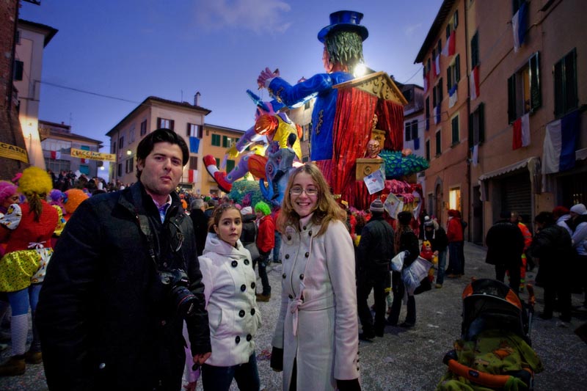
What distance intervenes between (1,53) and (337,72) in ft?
41.3

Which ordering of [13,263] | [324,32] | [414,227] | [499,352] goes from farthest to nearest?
[324,32] > [414,227] > [13,263] > [499,352]

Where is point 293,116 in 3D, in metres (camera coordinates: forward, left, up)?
(30.36, -0.03, 7.54)

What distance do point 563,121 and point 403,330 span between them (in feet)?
23.6

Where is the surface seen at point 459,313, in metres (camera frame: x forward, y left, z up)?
(5.13, -2.67, -1.90)

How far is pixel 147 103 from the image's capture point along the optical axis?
31.6 metres

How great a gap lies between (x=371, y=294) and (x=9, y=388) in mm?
5440

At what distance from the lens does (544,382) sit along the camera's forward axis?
10.3ft

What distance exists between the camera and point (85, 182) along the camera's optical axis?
1280 cm

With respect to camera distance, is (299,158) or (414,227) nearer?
(414,227)

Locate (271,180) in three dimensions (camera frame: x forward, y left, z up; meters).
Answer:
(9.77, 0.66, 0.45)

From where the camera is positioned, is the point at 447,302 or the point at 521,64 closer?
the point at 447,302

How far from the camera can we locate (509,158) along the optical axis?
11.3 m

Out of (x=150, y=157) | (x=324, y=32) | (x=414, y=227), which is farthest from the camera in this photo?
(x=324, y=32)

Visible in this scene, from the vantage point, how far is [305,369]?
5.76ft

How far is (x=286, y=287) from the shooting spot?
6.30 feet

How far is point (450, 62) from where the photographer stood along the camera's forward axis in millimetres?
18047

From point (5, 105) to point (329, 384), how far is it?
1543 centimetres

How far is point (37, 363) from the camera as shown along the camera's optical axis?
3.36 m

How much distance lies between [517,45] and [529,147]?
327 cm

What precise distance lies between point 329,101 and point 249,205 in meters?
5.56

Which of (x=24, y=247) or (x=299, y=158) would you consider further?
(x=299, y=158)

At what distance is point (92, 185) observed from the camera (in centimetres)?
1262
